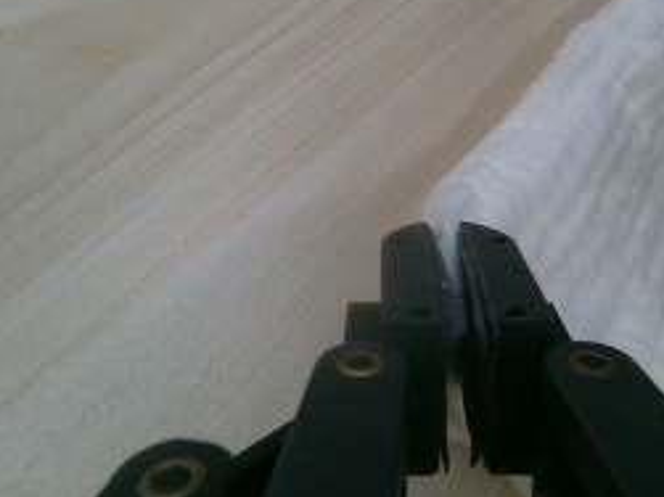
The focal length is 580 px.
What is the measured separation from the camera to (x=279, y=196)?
0.455 feet

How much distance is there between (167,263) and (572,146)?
0.342 feet

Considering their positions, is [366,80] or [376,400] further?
[366,80]

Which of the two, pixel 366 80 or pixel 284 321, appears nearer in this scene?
pixel 284 321

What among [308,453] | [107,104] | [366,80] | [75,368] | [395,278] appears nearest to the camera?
[308,453]

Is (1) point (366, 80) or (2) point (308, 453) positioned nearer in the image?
(2) point (308, 453)

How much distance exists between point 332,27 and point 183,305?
95 millimetres

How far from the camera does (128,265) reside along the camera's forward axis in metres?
0.123

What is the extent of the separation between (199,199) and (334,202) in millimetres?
32

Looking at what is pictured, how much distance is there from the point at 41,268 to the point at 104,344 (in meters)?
0.020

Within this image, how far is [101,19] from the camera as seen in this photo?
0.486 feet

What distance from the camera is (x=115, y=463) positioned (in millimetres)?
107

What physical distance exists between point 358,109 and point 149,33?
0.057 metres

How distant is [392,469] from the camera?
5.5 centimetres

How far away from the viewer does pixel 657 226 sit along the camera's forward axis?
15.3 centimetres

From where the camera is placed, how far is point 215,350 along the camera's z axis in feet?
0.393

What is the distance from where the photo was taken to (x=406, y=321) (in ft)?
0.250

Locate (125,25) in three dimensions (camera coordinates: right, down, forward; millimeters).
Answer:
(-52, -57, 149)

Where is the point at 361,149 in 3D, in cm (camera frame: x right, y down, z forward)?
(0.8, -2.6, 15.1)

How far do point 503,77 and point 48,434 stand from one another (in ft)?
0.507

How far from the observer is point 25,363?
0.111 m

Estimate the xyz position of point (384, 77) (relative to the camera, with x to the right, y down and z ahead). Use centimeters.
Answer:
(1.6, -5.0, 16.5)

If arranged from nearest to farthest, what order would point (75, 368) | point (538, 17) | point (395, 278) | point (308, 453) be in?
point (308, 453) < point (395, 278) < point (75, 368) < point (538, 17)
